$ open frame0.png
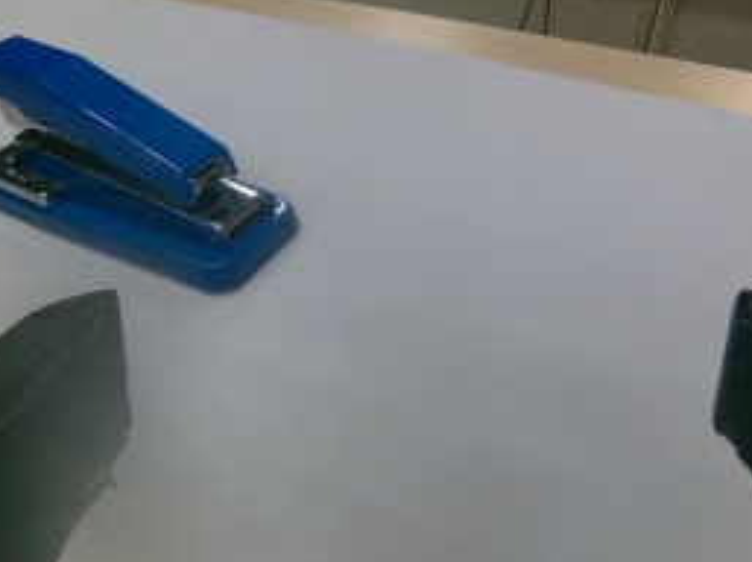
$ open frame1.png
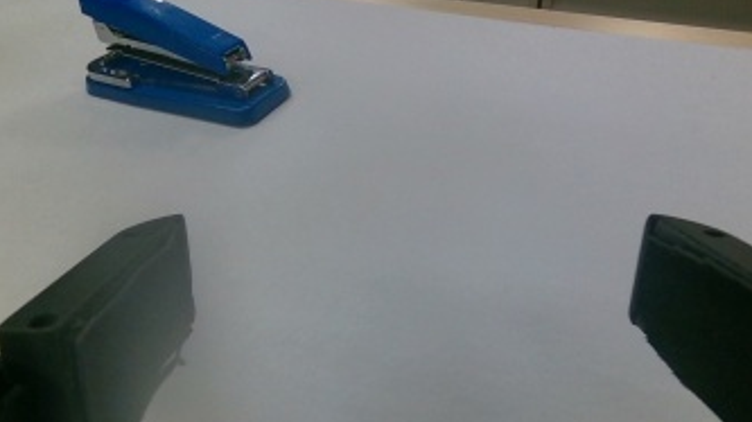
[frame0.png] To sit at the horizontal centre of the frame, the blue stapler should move right.
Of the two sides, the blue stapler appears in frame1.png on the left.
